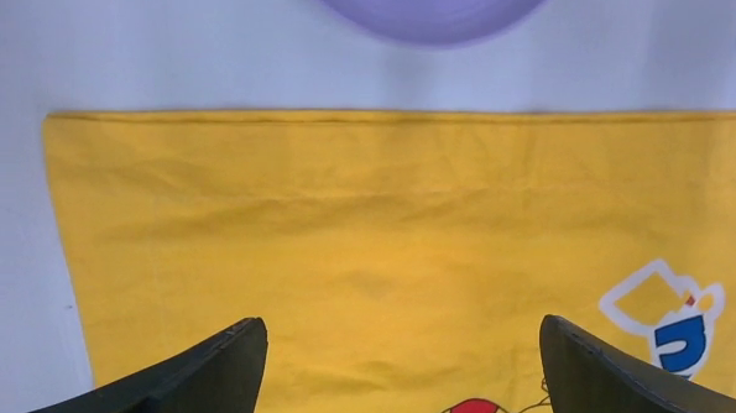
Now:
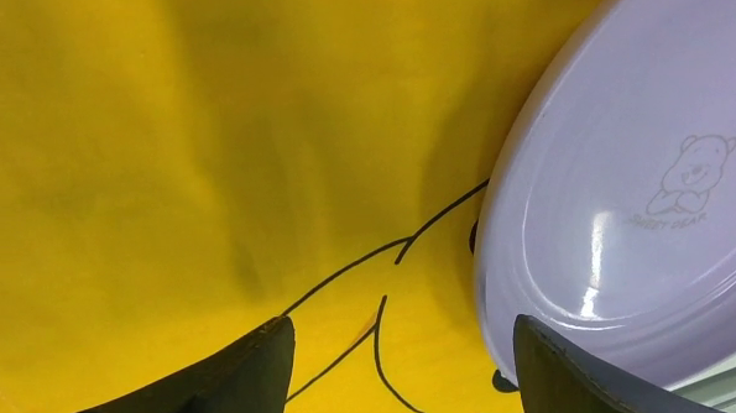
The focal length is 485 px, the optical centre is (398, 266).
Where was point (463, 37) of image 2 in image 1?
[405, 376]
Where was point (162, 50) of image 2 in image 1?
[300, 374]
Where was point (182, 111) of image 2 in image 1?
[300, 393]
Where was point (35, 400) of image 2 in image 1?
out of view
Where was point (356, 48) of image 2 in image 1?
[365, 378]
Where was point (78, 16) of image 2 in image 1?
[279, 364]
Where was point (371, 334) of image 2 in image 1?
out of view
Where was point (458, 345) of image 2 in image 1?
out of view
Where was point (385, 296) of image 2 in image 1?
out of view
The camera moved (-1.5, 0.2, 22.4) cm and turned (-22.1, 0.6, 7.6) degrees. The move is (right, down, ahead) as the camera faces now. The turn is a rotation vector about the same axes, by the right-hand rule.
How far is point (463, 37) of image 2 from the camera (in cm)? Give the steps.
In image 1: (405, 376)
Lens distortion: small
Corrected for the turn = (405, 376) rotated by (22.1, -0.6, -7.6) degrees = (402, 185)
Shift in y = 185 - 37 = 148 px
Pixels from centre = 185 - 266 = -81 px
Depth = (focal length * move down - pixels from centre * move ahead) / shift = (485 * 0.2 - (-81) * 22.4) / 148 = (97 - (-1814.4)) / 148 = 1911.4 / 148 = 12.9 cm
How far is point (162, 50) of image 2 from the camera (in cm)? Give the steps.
In image 1: (300, 374)
Lens distortion: small
Corrected for the turn = (300, 374) rotated by (22.1, -0.6, -7.6) degrees = (299, 197)
Shift in y = 197 - 50 = 147 px
Pixels from centre = 197 - 266 = -69 px
Depth = (focal length * move down - pixels from centre * move ahead) / shift = (485 * 0.2 - (-69) * 22.4) / 147 = (97 - (-1545.6)) / 147 = 1642.6 / 147 = 11.2 cm
